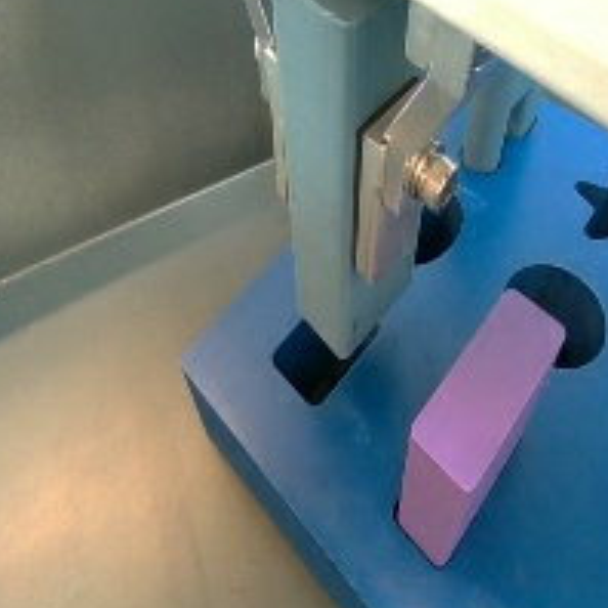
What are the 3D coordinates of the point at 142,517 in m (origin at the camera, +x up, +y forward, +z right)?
(-0.076, 0.229, -0.077)

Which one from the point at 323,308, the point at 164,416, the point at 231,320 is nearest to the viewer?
the point at 323,308

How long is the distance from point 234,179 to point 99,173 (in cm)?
8.7

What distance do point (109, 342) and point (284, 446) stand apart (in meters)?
0.143

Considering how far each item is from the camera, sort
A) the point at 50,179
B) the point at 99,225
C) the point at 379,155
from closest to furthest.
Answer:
the point at 379,155 < the point at 50,179 < the point at 99,225

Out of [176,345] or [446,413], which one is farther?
[176,345]

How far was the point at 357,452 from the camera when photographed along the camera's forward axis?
182 mm

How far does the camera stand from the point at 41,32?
0.270 metres

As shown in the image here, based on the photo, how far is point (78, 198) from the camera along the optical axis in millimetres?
310

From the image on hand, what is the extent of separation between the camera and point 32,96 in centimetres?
28.0

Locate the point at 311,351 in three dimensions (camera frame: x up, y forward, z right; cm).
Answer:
(-1.7, 23.1, 0.4)

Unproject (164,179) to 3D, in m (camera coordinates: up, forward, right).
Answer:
(0.063, 0.326, -0.094)

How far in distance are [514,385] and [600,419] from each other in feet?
0.240

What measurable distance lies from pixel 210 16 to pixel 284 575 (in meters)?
0.245

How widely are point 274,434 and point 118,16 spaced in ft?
0.692

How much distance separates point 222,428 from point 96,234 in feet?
0.571

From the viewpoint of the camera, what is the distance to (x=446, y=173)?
10.7cm

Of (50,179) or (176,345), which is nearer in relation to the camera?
(176,345)

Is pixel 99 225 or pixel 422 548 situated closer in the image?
pixel 422 548

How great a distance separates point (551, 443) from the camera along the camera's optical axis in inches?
6.95

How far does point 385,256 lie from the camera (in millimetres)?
136

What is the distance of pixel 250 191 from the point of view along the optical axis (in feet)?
1.092

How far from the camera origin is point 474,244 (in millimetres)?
227
